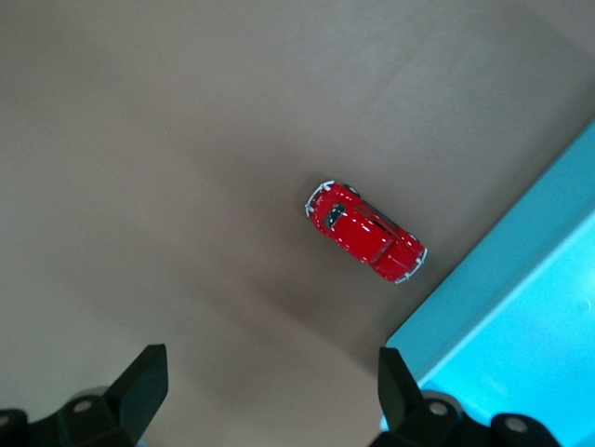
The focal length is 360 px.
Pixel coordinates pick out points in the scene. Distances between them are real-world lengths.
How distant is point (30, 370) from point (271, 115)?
1.436 ft

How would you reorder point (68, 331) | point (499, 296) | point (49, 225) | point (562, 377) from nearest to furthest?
1. point (499, 296)
2. point (562, 377)
3. point (49, 225)
4. point (68, 331)

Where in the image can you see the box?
[521, 316]

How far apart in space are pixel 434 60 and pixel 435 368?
234 millimetres

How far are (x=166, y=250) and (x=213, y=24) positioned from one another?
217 mm

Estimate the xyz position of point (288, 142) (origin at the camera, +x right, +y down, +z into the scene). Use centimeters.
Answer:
(-1.0, -7.3, 32.3)

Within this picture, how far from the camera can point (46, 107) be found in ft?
1.13

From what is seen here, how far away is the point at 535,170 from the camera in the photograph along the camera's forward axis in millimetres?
301

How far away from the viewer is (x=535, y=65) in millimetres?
280

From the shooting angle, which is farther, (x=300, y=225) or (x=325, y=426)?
(x=325, y=426)

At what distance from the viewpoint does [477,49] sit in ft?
0.93

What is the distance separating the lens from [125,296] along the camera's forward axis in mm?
394

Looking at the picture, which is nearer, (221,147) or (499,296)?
(499,296)

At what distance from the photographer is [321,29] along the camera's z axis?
0.963ft

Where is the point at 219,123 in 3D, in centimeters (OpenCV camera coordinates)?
(-7.3, -9.2, 32.6)

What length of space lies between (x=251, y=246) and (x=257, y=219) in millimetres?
29

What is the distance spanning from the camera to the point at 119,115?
337mm

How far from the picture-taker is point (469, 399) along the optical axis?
1.218ft
